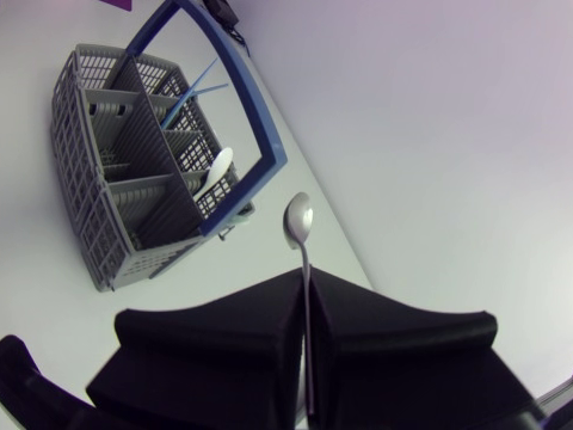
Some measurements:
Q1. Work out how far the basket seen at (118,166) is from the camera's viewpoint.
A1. 9.3 inches.

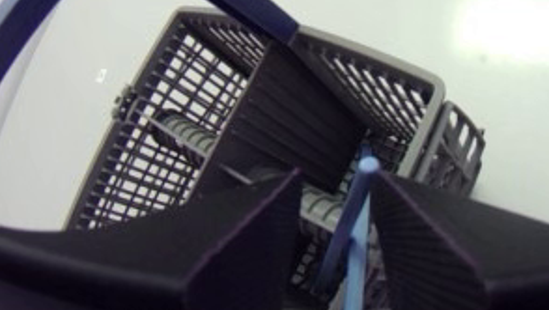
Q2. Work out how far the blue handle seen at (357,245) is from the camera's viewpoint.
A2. 4.7 inches.

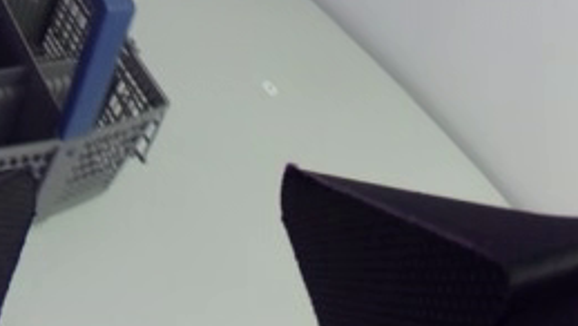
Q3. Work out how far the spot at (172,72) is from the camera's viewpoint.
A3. 20.4 inches.

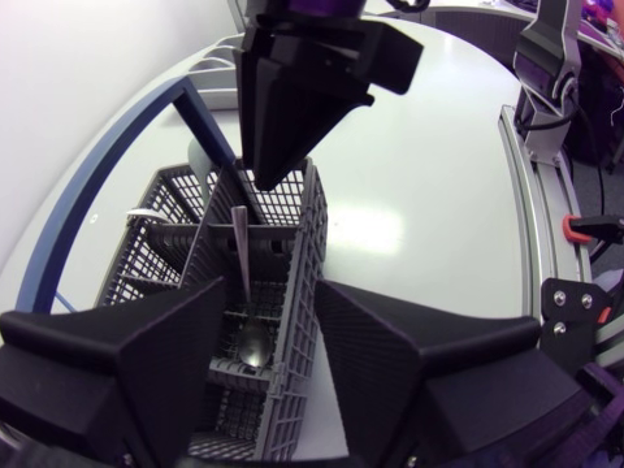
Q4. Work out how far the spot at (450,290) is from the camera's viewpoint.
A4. 10.5 inches.

